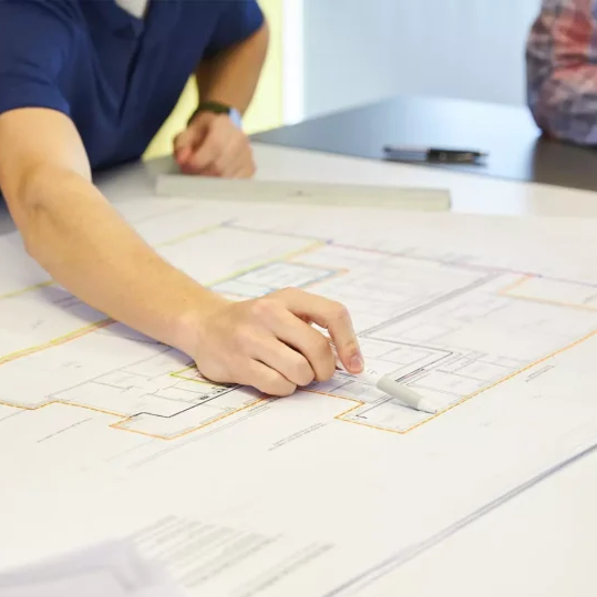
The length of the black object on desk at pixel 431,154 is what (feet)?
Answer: approx. 0.4 feet
